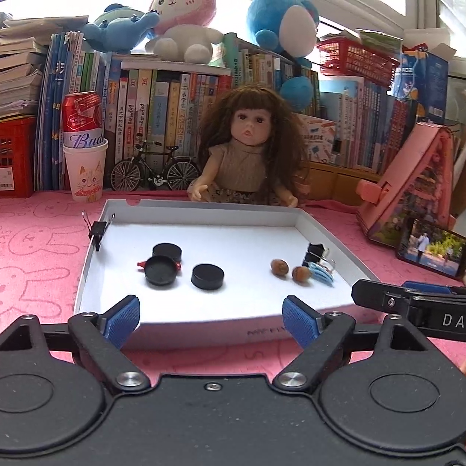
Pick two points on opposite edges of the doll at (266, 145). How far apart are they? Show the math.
Actual size: about 18.0 cm
Opposite edges: (200, 141), (305, 148)
Size in pixels = sqrt((305 - 200)^2 + (148 - 141)^2) = 105 px
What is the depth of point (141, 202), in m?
0.376
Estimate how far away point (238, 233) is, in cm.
39.3
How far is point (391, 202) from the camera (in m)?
0.405
